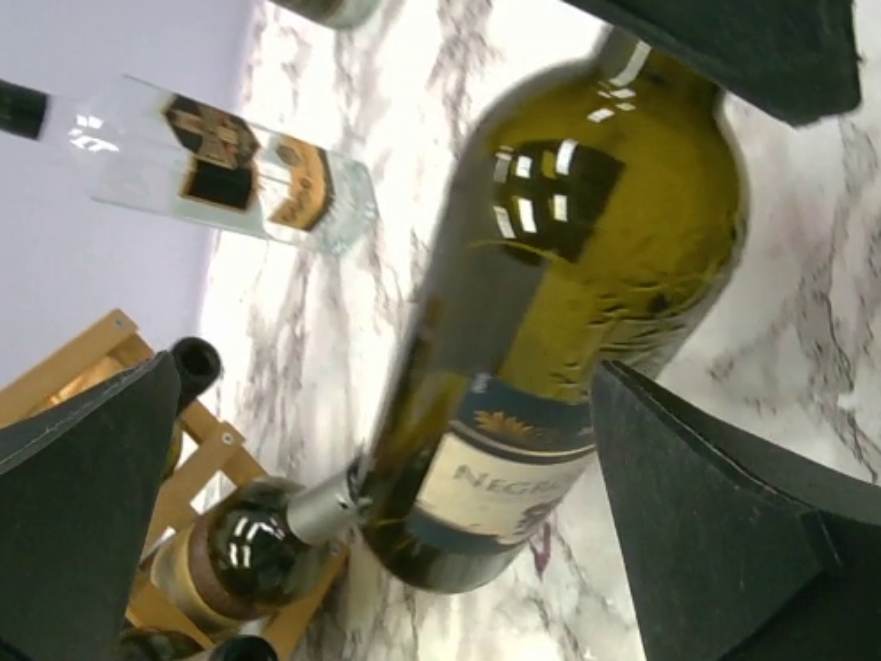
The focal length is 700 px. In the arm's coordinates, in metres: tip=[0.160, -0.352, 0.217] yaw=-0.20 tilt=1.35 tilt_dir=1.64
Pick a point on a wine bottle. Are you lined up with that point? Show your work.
Wine bottle: pixel (256, 551)
Where the gripper would land if it went straight down: (529, 403)
Error right in the image ≈ -0.254 m
Error up in the image ≈ -0.038 m
Image right, in the arm's axes = (cos(yaw), sin(yaw)) = (cos(-0.20), sin(-0.20)) = (0.980, -0.199)
Image up, in the arm's axes = (-sin(yaw), cos(yaw)) = (0.199, 0.980)
Move = error right × image right + error up × image up = -0.254 × (0.980, -0.199) + (-0.038) × (0.199, 0.980) = (-0.256, 0.013) m
Goal = tip + move = (0.160, -0.352) + (-0.256, 0.013) = (-0.096, -0.339) m
Distance to move = √((-0.256)² + 0.013²) = 0.256 m
Lined up (within 0.02 m)? 0.256 ≥ 0.02, so no
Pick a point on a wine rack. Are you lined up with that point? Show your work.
Wine rack: pixel (111, 347)
Where the gripper would land if it went straight down: (529, 403)
Error right in the image ≈ -0.342 m
Error up in the image ≈ 0.085 m
Image right, in the arm's axes = (cos(yaw), sin(yaw)) = (cos(-0.20), sin(-0.20)) = (0.980, -0.199)
Image up, in the arm's axes = (-sin(yaw), cos(yaw)) = (0.199, 0.980)
Move = error right × image right + error up × image up = -0.342 × (0.980, -0.199) + 0.085 × (0.199, 0.980) = (-0.318, 0.151) m
Goal = tip + move = (0.160, -0.352) + (-0.318, 0.151) = (-0.158, -0.201) m
Distance to move = √((-0.318)² + 0.151²) = 0.352 m
Lined up (within 0.02 m)? 0.352 ≥ 0.02, so no
